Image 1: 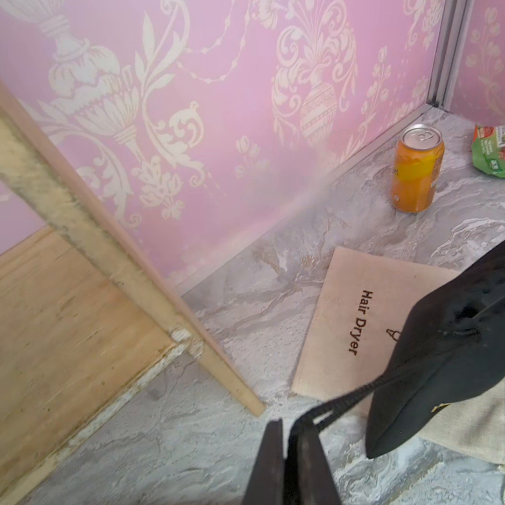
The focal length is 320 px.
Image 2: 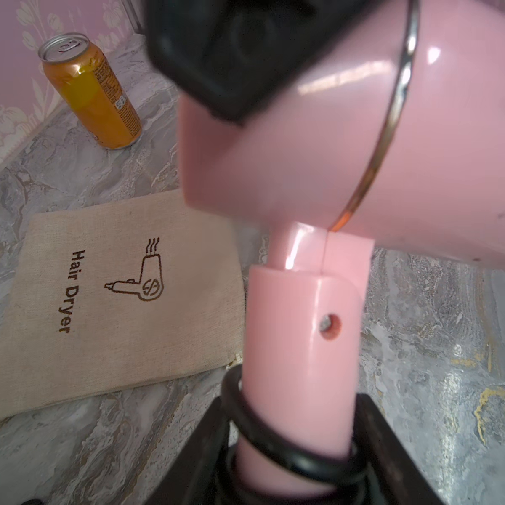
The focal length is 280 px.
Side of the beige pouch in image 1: right.
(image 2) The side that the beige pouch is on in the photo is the left.
